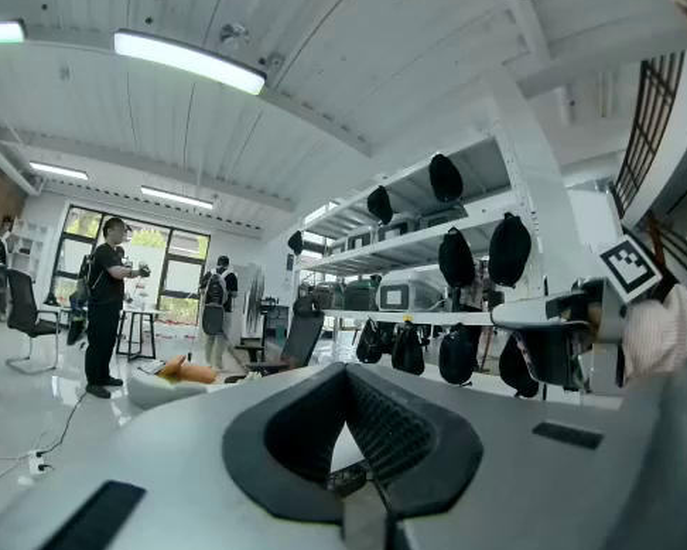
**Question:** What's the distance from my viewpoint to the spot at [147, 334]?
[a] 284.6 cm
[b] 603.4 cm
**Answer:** a

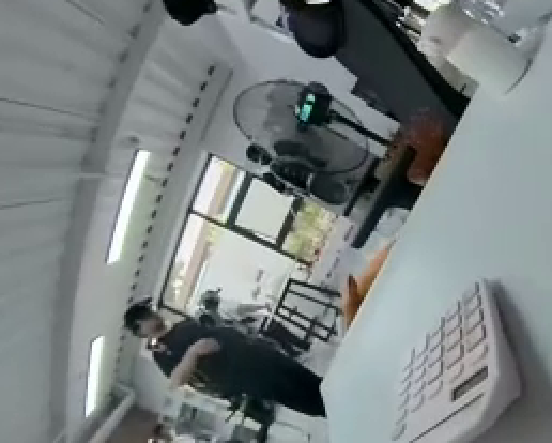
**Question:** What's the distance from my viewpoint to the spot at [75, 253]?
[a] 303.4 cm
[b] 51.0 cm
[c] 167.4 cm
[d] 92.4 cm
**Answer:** a

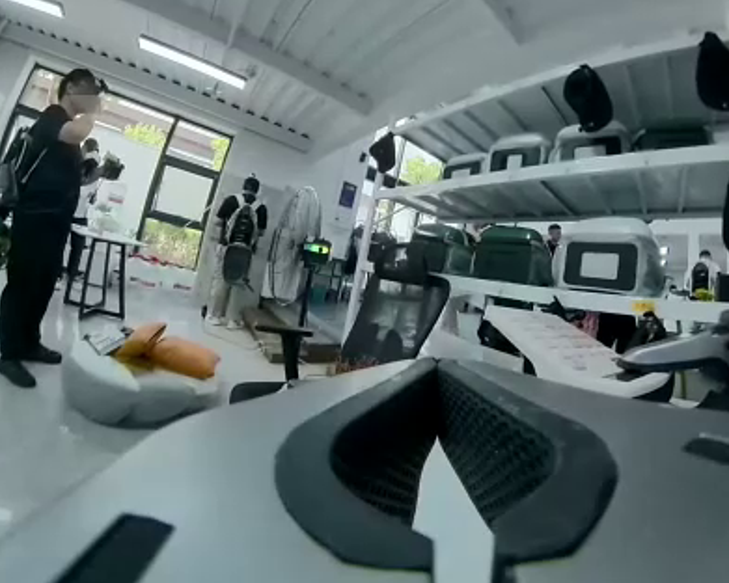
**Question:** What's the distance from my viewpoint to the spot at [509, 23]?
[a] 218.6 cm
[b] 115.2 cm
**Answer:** b

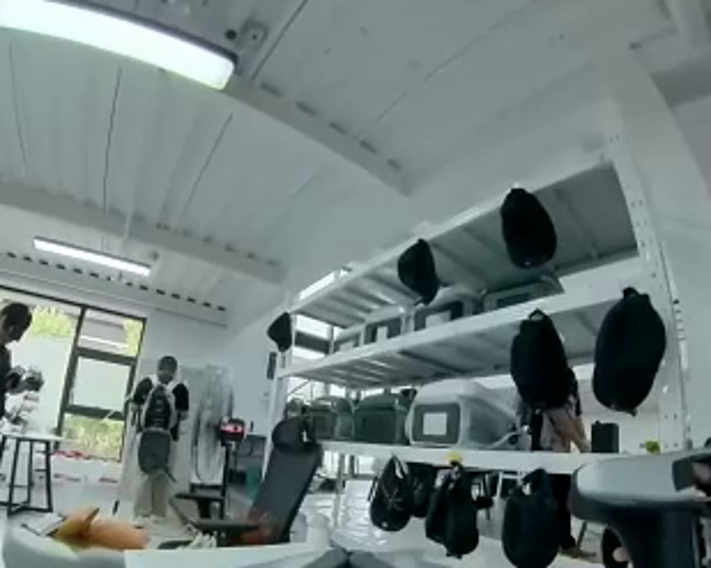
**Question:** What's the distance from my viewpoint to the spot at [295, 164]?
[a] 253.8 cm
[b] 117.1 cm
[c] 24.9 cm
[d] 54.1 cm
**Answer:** a

